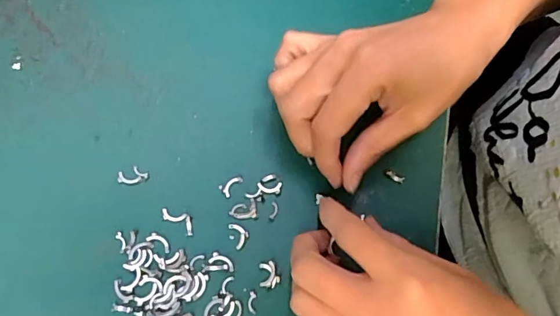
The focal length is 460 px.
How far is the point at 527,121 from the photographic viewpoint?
0.806 ft

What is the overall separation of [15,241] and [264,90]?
0.551 feet

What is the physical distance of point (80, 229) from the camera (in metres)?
0.256

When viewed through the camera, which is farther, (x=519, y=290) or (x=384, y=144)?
(x=519, y=290)

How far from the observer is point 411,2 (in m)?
0.330

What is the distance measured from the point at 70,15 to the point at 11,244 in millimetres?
158

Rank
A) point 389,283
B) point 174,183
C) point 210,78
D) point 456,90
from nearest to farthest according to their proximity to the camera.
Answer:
point 389,283, point 456,90, point 174,183, point 210,78

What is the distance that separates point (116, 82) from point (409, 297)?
0.218 metres

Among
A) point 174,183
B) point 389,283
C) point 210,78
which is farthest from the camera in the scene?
point 210,78

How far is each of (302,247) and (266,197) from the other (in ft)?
0.169

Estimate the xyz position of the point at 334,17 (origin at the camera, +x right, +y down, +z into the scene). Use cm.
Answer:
(3.8, -10.0, 32.5)

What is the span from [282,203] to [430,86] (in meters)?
0.103

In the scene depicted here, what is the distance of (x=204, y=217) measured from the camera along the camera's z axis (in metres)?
0.261

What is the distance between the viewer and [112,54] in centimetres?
30.1

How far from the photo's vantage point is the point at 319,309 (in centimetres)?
21.0

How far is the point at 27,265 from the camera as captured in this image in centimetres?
24.6

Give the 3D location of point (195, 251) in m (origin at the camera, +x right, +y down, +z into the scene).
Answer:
(-0.047, 0.051, 0.253)

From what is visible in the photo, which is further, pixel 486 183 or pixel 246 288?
pixel 486 183

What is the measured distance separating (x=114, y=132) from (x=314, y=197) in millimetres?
128

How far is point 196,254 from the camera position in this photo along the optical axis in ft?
0.827

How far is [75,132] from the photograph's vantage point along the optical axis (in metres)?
0.280

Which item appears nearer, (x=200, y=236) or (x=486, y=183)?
(x=200, y=236)

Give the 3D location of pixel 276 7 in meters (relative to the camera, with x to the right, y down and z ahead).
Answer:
(-0.002, -0.107, 0.327)
